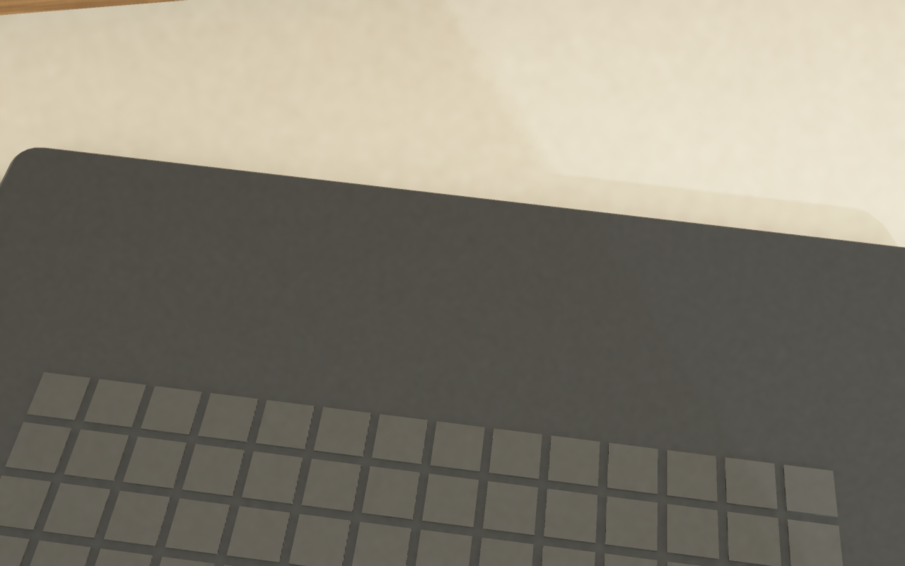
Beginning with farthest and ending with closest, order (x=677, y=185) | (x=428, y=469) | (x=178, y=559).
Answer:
(x=677, y=185)
(x=428, y=469)
(x=178, y=559)

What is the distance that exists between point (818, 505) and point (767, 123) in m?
0.183

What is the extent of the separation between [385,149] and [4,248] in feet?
0.497

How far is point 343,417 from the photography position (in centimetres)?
34.2

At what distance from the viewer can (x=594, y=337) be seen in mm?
365

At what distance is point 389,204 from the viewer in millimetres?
397

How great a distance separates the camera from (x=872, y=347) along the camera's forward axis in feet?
1.204

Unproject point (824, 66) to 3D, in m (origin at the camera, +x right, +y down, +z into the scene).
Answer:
(0.169, -0.098, 0.470)

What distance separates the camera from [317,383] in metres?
0.350

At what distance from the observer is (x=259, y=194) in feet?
1.306

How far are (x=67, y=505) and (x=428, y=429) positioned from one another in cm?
11.5

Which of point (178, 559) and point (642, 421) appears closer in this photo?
point (178, 559)

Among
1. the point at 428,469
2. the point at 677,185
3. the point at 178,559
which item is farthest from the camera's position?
the point at 677,185

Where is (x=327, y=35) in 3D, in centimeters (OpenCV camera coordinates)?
(-5.7, -11.2, 47.0)

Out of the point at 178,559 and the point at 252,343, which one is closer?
the point at 178,559

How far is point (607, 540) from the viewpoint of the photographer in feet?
1.051

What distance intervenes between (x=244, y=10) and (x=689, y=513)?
0.991ft

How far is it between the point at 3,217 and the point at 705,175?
0.905ft

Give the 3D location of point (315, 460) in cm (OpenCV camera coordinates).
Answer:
(-4.4, 5.7, 33.3)

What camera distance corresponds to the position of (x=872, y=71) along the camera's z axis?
1.538ft

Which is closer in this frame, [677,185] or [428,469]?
[428,469]

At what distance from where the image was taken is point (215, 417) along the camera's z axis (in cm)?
34.0

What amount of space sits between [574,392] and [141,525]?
14.6 centimetres
